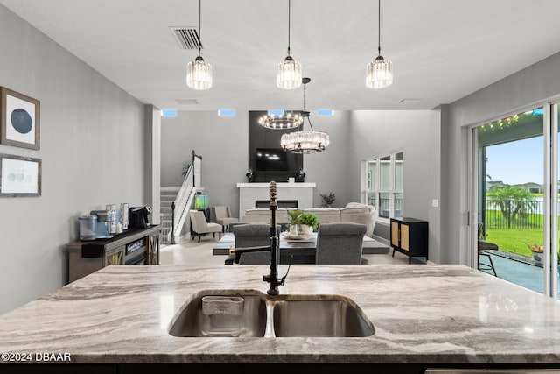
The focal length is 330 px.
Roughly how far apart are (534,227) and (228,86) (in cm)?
392

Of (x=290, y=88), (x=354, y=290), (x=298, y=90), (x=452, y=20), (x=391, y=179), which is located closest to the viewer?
(x=354, y=290)

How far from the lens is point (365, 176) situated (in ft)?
30.7

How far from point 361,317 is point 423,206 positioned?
212 inches

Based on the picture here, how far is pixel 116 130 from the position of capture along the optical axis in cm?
430

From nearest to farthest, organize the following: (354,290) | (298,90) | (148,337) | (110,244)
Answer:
(148,337) < (354,290) < (110,244) < (298,90)

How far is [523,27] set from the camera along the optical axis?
2.72m

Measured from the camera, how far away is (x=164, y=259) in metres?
5.85

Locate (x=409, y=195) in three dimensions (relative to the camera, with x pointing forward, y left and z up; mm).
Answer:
(6672, -2621, -177)

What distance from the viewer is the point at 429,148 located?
5750 millimetres

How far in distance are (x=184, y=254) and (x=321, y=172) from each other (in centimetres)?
563

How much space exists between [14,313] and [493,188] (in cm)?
497

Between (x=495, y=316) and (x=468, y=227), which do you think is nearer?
(x=495, y=316)

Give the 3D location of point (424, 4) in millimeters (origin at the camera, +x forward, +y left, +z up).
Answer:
(2385, -1044, 1312)

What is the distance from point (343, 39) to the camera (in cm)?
294

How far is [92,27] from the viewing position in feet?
9.02

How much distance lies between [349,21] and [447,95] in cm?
280

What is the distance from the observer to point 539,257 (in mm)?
3617

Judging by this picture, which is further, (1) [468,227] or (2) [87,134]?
(1) [468,227]

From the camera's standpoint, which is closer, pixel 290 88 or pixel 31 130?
pixel 290 88

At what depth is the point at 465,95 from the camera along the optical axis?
187 inches

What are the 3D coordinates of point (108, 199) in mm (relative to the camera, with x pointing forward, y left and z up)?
(4059, 2110, -150)

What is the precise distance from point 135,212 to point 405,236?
4341mm
